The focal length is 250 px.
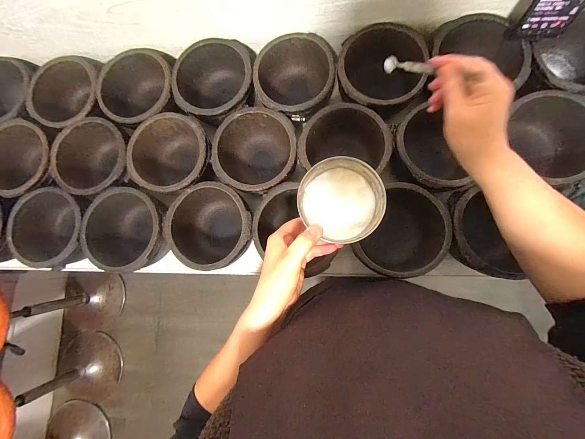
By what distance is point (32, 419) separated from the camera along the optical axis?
116.3 centimetres

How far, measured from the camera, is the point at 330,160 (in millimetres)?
311

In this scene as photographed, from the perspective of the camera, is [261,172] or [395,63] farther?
[261,172]

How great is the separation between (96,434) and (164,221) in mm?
1560

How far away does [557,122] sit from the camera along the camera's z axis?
409 mm

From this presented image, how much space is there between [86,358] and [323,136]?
165.6cm

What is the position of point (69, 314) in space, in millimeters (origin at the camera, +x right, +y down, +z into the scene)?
(-1242, 529, 1413)

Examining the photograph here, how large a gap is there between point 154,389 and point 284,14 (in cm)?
177.5

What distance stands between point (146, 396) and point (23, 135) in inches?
56.86

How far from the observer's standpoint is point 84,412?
1262 mm

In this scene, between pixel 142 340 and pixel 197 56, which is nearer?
pixel 197 56

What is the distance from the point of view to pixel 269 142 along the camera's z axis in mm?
504

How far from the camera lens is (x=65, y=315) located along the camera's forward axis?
1.39m

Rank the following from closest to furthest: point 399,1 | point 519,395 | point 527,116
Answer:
point 519,395 < point 399,1 < point 527,116

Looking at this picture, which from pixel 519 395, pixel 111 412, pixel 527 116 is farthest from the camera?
pixel 111 412

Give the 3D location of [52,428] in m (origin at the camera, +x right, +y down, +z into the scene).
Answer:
(-1.169, 1.017, 1.238)

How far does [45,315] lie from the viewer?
4.170 feet

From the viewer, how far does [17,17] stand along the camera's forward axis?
416 mm

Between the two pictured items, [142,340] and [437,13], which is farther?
[142,340]

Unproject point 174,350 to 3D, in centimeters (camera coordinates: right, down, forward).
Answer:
(-65.7, 72.6, 141.1)

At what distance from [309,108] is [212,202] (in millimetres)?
250

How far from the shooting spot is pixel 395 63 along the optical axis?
0.40 metres

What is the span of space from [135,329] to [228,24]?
1.51 m
